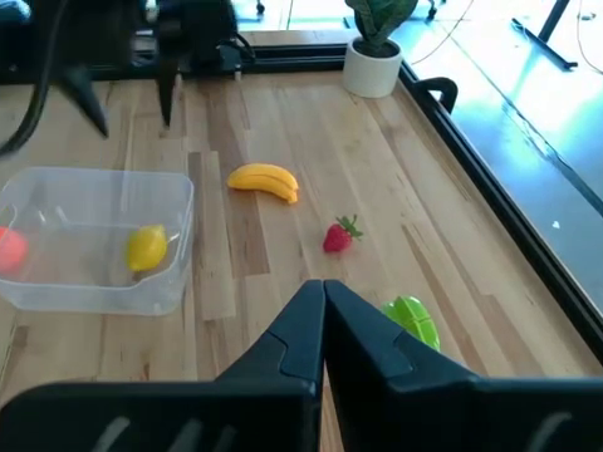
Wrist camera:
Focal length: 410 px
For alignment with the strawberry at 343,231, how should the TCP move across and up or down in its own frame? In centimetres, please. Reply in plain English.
The in-plane displacement from the gripper axis to the strawberry at 343,231 amounts to 5.8 centimetres right and 12.0 centimetres down.
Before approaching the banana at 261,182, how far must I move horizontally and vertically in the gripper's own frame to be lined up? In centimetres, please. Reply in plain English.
To line the gripper up with the banana at 261,182 in its own frame, it should move 4.2 centimetres left and 7.8 centimetres down.
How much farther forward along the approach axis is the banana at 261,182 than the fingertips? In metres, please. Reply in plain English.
The remaining forward travel before the fingers are even with the banana at 261,182 is 0.429 metres.
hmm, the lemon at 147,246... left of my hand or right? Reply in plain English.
Compared with the jaws, the lemon at 147,246 is off to the left.
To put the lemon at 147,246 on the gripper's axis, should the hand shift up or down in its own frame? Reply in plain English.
In the gripper's own frame, the vertical direction toward the lemon at 147,246 is down.
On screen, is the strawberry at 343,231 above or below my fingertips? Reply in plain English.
In the image, the strawberry at 343,231 is above the fingertips.
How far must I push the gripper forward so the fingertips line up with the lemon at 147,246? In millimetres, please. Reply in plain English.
Only counting the approach direction, the lemon at 147,246 is forward of the fingertip plane by 318 millimetres.
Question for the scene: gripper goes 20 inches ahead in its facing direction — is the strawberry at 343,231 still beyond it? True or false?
False
